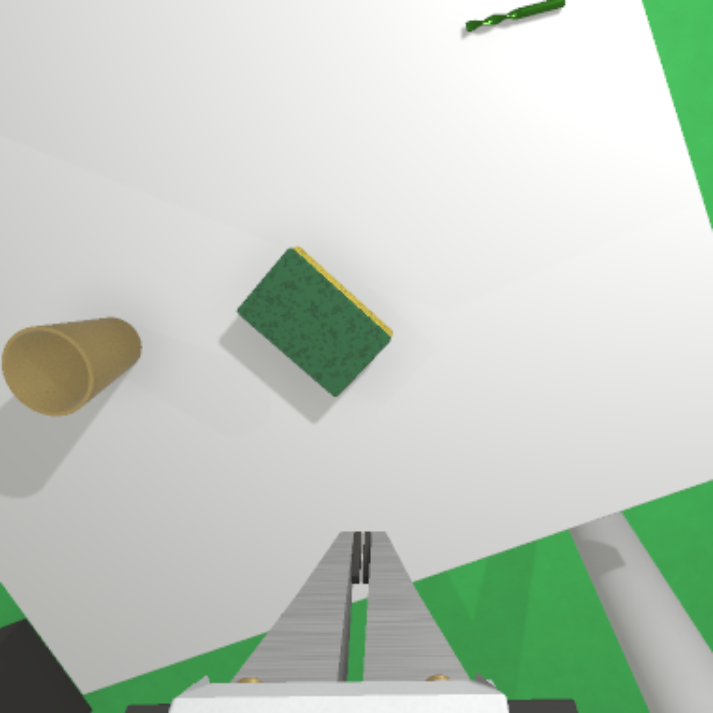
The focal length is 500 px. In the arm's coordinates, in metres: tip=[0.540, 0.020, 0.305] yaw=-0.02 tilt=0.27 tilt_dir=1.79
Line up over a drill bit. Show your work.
Drill bit: at (519, 14)
Where the gripper would land: (405, 327)
Offset right in the picture ≈ 0.082 m
Offset up in the picture ≈ 0.223 m
Picture right, in the arm's axes = (cos(yaw), sin(yaw)) = (cos(-0.02), sin(-0.02)) = (1.000, -0.020)
Picture up, in the arm's axes = (-sin(yaw), cos(yaw)) = (0.020, 1.000)
Move = offset right * picture right + offset up * picture up = 0.082 * (1.000, -0.020) + 0.223 * (0.020, 1.000) = (0.086, 0.221) m
Goal = tip + move = (0.540, 0.020) + (0.086, 0.221) = (0.626, 0.241) m
Length of the move = sqrt(0.086^2 + 0.221^2) = 0.237 m
Lined up to begin with (within 0.02 m)? 0.237 >= 0.02, so no
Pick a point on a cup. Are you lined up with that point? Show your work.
Cup: at (62, 369)
Where the gripper would land: (405, 327)
Offset right in the picture ≈ -0.273 m
Offset up in the picture ≈ -0.027 m
Picture right, in the arm's axes = (cos(yaw), sin(yaw)) = (cos(-0.02), sin(-0.02)) = (1.000, -0.020)
Picture up, in the arm's axes = (-sin(yaw), cos(yaw)) = (0.020, 1.000)
Move = offset right * picture right + offset up * picture up = -0.273 * (1.000, -0.020) + (-0.027) * (0.020, 1.000) = (-0.274, -0.022) m
Goal = tip + move = (0.540, 0.020) + (-0.274, -0.022) = (0.266, -0.002) m
Length of the move = sqrt((-0.274)^2 + (-0.022)^2) = 0.275 m
Lined up (within 0.02 m)? 0.275 >= 0.02, so no
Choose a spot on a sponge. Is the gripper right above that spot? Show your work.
Sponge: at (315, 320)
Where the gripper would land: (405, 327)
Offset right in the picture ≈ -0.068 m
Offset up in the picture ≈ 0.011 m
Picture right, in the arm's axes = (cos(yaw), sin(yaw)) = (cos(-0.02), sin(-0.02)) = (1.000, -0.020)
Picture up, in the arm's axes = (-sin(yaw), cos(yaw)) = (0.020, 1.000)
Move = offset right * picture right + offset up * picture up = -0.068 * (1.000, -0.020) + 0.011 * (0.020, 1.000) = (-0.068, 0.012) m
Goal = tip + move = (0.540, 0.020) + (-0.068, 0.012) = (0.472, 0.032) m
Length of the move = sqrt((-0.068)^2 + 0.012^2) = 0.069 m
Lined up (within 0.02 m)? 0.069 >= 0.02, so no
